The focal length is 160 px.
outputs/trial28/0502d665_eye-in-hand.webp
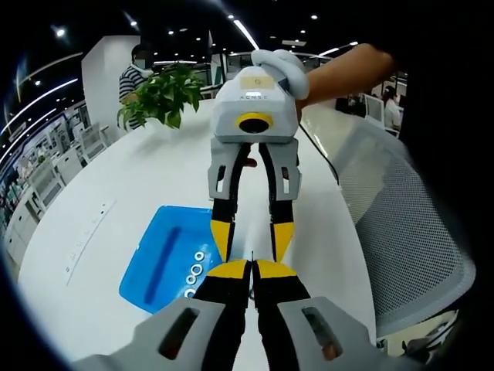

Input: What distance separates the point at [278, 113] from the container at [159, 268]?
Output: about 26.3 cm
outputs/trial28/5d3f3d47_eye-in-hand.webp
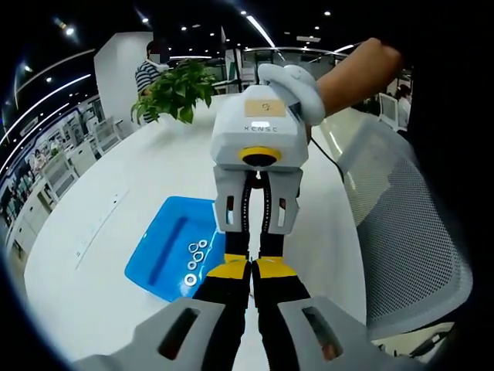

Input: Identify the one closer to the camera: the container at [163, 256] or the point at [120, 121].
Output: the container at [163, 256]
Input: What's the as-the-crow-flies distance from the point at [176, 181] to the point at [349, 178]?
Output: about 45.8 cm
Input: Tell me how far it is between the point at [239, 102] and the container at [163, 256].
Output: about 26.2 cm
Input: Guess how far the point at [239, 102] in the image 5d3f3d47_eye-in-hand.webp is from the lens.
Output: about 9.3 cm
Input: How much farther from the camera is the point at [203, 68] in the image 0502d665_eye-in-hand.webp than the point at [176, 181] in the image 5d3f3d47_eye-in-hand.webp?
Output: 370.0 cm
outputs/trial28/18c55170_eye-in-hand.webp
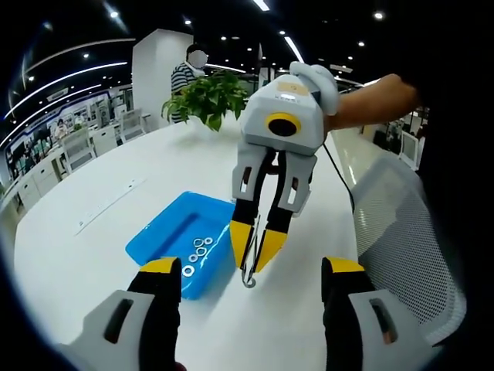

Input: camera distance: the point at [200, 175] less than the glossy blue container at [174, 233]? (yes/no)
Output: no
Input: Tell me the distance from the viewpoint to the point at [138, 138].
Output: about 87.0 cm
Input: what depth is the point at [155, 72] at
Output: about 208.3 cm
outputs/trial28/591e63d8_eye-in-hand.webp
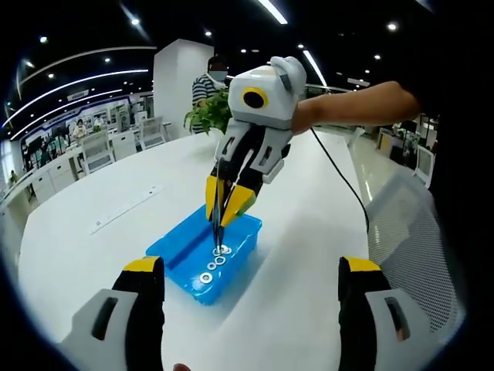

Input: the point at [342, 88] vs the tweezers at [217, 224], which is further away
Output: the point at [342, 88]
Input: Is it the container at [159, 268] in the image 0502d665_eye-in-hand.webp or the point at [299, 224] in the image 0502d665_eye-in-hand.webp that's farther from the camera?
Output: the point at [299, 224] in the image 0502d665_eye-in-hand.webp
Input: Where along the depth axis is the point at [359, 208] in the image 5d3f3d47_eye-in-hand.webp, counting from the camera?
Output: about 33.3 cm
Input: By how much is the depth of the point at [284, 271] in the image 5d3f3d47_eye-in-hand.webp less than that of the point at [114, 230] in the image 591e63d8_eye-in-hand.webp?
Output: 19.7 cm
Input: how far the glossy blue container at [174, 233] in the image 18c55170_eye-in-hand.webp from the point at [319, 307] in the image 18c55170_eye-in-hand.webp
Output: about 26.9 cm
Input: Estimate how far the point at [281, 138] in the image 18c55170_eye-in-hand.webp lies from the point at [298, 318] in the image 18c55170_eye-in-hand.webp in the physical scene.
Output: about 21.9 cm
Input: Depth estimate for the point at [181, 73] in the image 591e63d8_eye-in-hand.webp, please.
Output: about 236.8 cm
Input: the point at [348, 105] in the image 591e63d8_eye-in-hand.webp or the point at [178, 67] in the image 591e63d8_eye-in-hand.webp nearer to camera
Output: the point at [348, 105] in the image 591e63d8_eye-in-hand.webp
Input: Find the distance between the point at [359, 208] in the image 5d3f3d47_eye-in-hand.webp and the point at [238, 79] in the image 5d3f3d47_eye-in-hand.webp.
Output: about 200.5 cm
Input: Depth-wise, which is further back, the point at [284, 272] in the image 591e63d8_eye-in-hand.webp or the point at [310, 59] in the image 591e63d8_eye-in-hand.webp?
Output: the point at [310, 59] in the image 591e63d8_eye-in-hand.webp
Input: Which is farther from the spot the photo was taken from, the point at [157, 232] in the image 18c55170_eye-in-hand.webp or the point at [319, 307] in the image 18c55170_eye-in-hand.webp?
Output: the point at [157, 232] in the image 18c55170_eye-in-hand.webp
